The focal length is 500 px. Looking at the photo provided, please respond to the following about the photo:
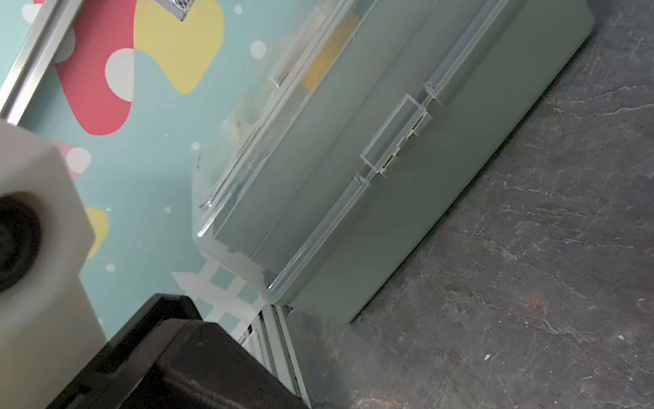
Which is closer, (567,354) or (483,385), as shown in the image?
(567,354)

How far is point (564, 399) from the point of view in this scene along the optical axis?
346 millimetres

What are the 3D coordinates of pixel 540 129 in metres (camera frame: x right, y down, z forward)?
(0.213, -0.066, 0.508)

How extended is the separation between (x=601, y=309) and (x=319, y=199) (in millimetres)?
272

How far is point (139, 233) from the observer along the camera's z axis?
2.283 ft

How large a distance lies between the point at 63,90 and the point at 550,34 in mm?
537

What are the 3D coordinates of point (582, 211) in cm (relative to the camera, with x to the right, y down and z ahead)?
(21.5, 0.8, 41.9)

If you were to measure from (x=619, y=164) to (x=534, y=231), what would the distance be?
83mm

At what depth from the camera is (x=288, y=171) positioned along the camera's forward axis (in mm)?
503

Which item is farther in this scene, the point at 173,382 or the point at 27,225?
the point at 173,382

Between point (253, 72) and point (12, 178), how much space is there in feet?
1.91

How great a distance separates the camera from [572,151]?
46.2cm

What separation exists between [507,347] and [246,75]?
43.8 centimetres

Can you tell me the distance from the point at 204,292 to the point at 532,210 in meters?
0.49

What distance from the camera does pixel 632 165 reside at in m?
0.41

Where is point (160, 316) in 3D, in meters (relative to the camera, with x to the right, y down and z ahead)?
(-0.055, 0.035, 0.163)

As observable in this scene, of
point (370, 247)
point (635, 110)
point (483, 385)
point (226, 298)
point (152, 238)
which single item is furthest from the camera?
point (226, 298)

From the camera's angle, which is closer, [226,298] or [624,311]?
[624,311]

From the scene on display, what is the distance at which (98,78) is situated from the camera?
24.29 inches

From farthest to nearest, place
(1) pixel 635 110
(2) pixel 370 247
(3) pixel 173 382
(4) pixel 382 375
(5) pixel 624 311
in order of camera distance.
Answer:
(2) pixel 370 247
(4) pixel 382 375
(1) pixel 635 110
(5) pixel 624 311
(3) pixel 173 382

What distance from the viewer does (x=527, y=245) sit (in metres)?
0.45

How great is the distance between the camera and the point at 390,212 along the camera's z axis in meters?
0.52

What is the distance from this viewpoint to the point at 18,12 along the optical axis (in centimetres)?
58.7
